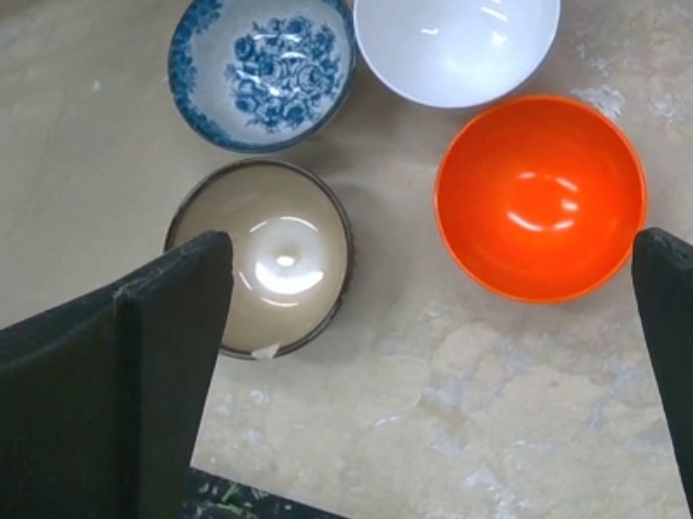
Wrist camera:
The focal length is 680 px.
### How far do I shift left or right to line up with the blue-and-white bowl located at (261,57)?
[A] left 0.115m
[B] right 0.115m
A

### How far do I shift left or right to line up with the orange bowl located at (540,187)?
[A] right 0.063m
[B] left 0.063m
A

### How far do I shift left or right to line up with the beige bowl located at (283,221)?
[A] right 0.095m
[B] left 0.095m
B

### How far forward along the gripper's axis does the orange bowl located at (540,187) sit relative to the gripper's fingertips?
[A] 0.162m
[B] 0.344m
A

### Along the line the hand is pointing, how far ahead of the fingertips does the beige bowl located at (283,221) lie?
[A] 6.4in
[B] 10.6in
A

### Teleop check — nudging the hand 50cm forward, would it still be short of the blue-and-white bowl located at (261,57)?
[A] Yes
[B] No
B

